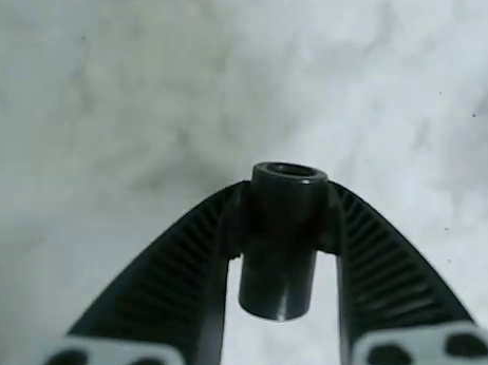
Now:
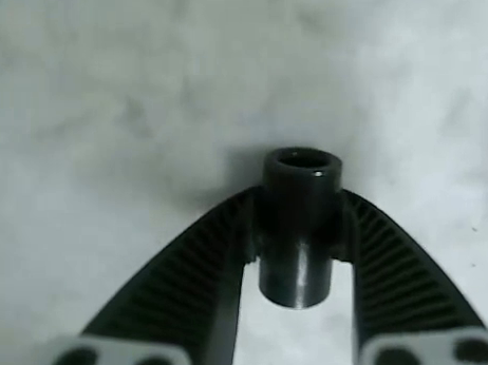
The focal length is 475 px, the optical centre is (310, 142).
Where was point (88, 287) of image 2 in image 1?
hidden
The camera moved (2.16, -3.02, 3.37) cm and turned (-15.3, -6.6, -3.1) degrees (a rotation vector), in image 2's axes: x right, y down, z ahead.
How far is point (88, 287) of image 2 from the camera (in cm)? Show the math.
Match in image 1: hidden, so can't triangulate
Depth ≈ 11.7 cm
